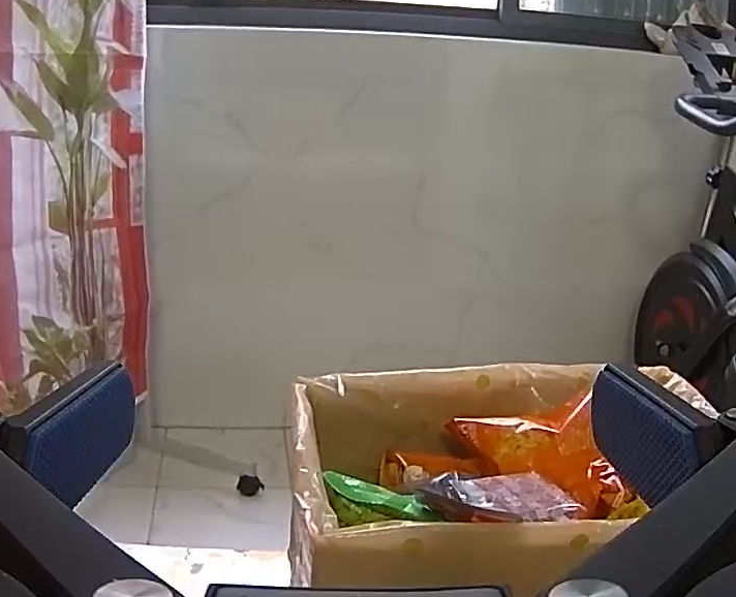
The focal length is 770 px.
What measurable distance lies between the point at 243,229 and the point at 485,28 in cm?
71.2

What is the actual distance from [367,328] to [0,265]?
33.38 inches

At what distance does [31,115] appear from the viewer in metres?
1.05

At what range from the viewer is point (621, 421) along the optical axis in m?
0.12

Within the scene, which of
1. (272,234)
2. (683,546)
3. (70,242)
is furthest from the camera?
(272,234)

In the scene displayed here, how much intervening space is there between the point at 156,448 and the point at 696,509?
1.62 metres

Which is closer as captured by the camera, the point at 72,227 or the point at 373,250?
the point at 72,227

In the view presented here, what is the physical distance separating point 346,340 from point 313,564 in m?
1.35

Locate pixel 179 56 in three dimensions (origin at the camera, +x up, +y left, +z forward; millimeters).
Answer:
(478, 380, 1455)

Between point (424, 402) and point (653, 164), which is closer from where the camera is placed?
point (424, 402)

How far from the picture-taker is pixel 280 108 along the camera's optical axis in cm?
152.2

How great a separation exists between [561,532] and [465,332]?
139.3cm

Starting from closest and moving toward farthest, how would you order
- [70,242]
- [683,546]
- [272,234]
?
1. [683,546]
2. [70,242]
3. [272,234]

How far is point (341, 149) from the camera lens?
5.150ft

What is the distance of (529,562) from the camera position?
35.0 centimetres

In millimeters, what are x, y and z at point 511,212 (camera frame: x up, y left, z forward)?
(187, -316, 1675)

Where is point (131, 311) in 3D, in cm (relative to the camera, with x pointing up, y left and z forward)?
(-3.1, 43.5, 138.1)

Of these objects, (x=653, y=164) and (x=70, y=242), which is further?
(x=653, y=164)

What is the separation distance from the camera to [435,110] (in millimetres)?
1581

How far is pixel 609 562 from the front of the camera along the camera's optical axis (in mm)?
69

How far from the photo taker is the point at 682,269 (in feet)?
4.91

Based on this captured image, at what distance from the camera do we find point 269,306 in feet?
5.37
